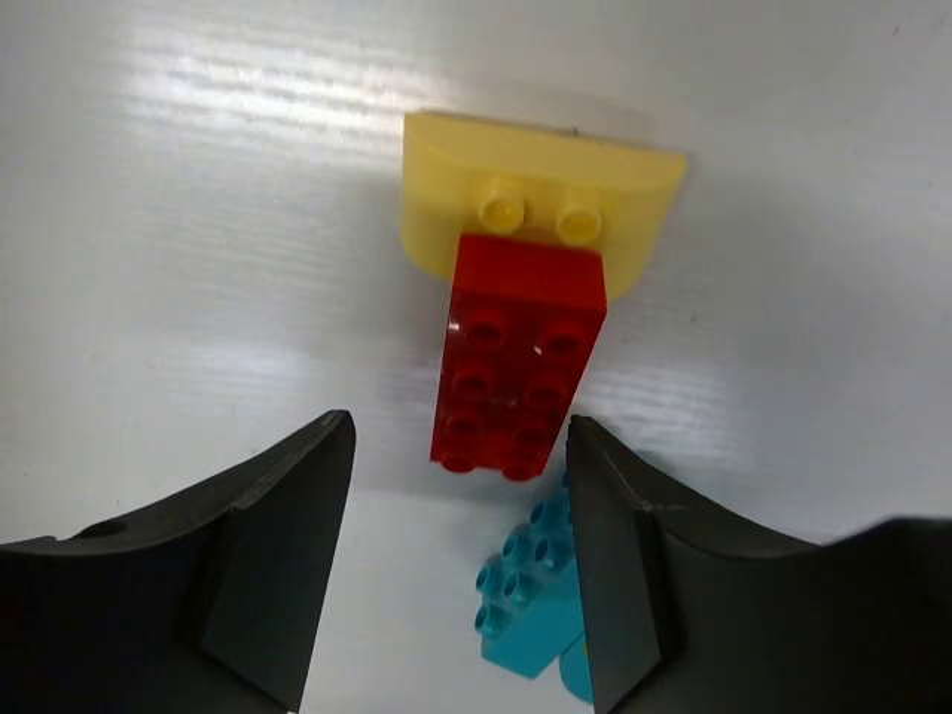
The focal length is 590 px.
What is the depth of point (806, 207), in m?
0.146
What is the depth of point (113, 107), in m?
0.140
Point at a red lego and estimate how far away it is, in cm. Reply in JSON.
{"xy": [527, 304], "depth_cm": 11.8}
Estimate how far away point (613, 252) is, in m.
0.132
